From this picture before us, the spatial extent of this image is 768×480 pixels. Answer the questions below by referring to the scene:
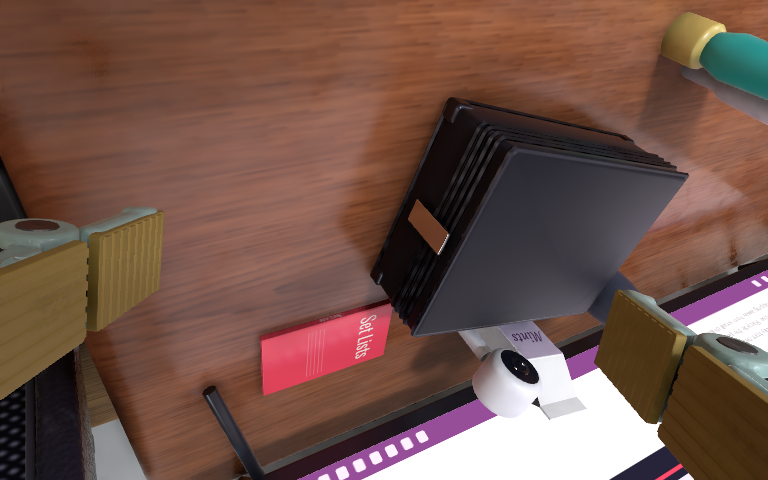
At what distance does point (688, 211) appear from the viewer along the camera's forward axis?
63.9cm

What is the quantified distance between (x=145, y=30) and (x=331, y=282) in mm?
225

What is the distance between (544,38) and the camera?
34.8cm

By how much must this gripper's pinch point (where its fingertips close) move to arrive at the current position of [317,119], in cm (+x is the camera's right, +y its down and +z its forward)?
(-4.1, -9.2, 10.5)

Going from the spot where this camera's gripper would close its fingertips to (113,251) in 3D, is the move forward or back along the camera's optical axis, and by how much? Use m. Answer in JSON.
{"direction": "back", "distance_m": 0.039}

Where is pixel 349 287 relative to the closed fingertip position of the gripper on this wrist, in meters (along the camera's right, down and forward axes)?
(-0.029, 0.020, 0.218)

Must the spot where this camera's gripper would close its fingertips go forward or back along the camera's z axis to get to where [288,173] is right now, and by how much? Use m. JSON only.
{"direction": "forward", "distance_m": 0.119}

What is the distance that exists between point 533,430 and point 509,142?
0.325m

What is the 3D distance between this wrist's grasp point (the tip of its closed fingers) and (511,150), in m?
0.140

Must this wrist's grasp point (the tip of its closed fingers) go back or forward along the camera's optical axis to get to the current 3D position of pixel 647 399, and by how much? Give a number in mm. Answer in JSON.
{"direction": "back", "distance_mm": 34}

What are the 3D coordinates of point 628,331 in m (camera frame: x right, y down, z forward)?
(0.089, 0.033, 0.184)

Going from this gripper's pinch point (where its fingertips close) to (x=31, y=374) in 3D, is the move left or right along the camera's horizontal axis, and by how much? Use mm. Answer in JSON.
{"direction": "left", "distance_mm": 92}

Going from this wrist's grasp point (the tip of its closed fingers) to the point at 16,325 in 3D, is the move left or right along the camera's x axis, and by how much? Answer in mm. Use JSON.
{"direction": "left", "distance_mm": 89}

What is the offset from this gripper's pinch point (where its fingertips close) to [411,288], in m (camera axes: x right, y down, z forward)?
(0.020, 0.017, 0.175)

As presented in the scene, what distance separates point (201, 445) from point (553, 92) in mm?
426

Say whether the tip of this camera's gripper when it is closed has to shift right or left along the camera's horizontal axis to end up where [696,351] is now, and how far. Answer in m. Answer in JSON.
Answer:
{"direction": "right", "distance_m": 0.090}

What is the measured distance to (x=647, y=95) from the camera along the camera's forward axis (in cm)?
44.5

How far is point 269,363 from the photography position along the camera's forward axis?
1.378 feet

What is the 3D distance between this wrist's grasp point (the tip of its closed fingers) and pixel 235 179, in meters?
0.148

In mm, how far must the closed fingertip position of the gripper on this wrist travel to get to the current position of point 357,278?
217
